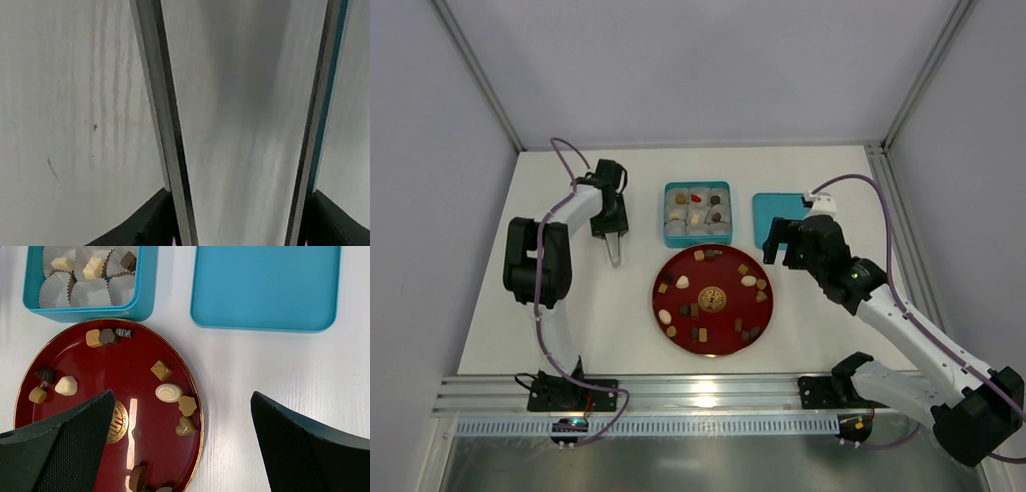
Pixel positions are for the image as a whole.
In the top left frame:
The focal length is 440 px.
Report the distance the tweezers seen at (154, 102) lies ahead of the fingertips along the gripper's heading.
39 mm.
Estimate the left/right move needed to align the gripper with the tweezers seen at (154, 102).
Left 32 mm.
